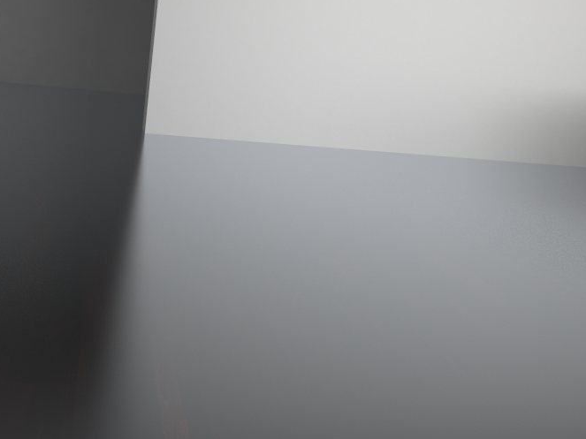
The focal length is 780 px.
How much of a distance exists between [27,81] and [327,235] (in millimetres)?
6807

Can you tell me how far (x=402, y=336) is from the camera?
1690mm

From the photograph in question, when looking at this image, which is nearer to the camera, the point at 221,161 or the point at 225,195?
the point at 225,195

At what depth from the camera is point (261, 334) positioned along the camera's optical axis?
64.0 inches

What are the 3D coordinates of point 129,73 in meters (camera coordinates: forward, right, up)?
(8.72, -1.84, 1.64)

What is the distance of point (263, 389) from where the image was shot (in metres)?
1.37

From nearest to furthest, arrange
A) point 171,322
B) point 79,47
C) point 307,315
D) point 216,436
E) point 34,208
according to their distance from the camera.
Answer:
1. point 216,436
2. point 171,322
3. point 307,315
4. point 34,208
5. point 79,47

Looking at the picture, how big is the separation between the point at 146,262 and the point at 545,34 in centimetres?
433

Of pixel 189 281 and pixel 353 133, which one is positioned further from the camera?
pixel 353 133

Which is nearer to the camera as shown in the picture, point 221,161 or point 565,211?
point 565,211

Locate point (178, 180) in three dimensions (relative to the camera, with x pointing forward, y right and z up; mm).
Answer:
(3336, -485, 167)

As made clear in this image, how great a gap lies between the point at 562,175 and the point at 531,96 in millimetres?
773

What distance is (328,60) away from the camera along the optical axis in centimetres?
514

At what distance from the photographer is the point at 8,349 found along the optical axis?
1434 mm

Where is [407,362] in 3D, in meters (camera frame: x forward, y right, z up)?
(1.55, 0.22, -0.27)

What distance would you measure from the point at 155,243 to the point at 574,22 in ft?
14.3

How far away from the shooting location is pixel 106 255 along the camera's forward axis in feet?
6.84

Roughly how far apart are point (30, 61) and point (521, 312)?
760 cm

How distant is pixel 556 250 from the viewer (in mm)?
2707

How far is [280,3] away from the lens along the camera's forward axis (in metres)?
4.98

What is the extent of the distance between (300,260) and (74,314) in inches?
29.7

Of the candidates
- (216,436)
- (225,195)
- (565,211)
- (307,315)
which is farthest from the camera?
(565,211)

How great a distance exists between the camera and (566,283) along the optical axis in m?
2.26
